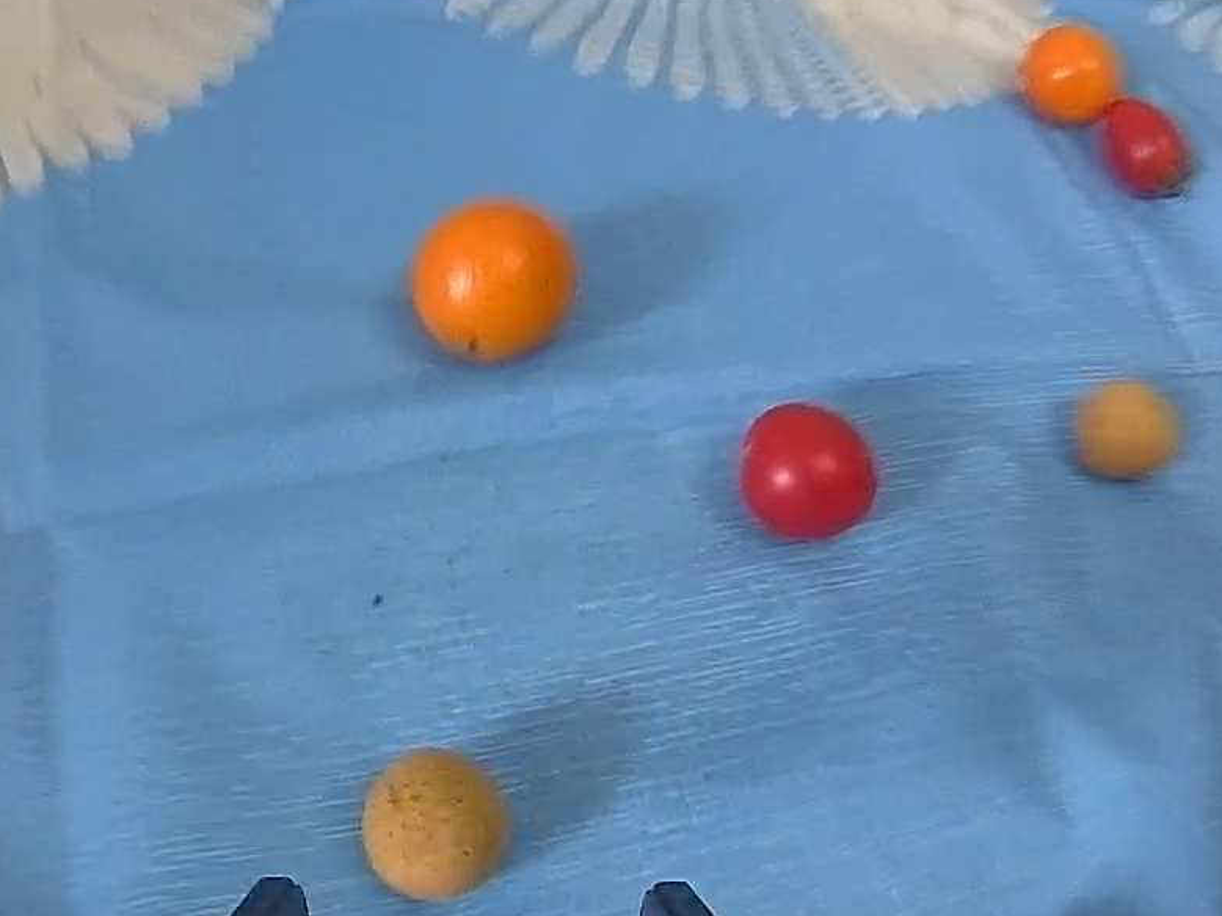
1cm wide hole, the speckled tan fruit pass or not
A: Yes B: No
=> B: No
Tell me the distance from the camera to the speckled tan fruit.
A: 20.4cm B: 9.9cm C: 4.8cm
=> A: 20.4cm
